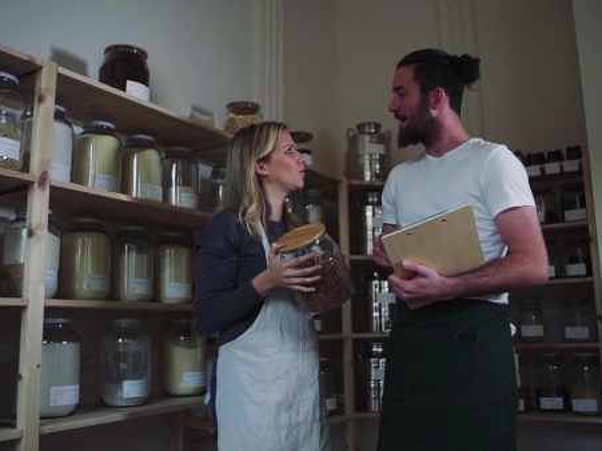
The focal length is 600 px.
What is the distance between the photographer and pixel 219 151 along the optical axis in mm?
2253

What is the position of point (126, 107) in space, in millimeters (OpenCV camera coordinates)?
(-540, -365, 1857)

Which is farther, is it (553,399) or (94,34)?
(553,399)

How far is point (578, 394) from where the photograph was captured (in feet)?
8.16

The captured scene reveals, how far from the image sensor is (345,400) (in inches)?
108

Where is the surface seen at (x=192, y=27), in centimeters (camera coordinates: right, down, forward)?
(-46, -84, 254)

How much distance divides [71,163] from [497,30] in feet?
7.96

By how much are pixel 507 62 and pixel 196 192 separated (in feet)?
6.46

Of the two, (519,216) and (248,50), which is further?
(248,50)

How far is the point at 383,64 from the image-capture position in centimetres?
356

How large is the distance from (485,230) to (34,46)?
4.84ft

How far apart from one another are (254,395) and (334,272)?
0.34m

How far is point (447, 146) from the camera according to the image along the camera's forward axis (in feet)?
5.37

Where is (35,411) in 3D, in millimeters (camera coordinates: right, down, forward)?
(-629, 441, 1430)

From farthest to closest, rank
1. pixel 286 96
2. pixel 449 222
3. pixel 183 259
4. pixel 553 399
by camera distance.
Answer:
pixel 286 96, pixel 553 399, pixel 183 259, pixel 449 222

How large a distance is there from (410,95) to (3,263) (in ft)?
4.03

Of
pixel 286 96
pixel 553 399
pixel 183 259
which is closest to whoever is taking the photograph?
pixel 183 259

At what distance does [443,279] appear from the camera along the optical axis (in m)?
1.37

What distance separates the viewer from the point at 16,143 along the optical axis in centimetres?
151

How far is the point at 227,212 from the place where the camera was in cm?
152

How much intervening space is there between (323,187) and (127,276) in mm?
1286

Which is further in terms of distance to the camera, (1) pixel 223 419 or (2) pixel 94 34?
(2) pixel 94 34

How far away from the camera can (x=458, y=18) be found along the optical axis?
3335mm
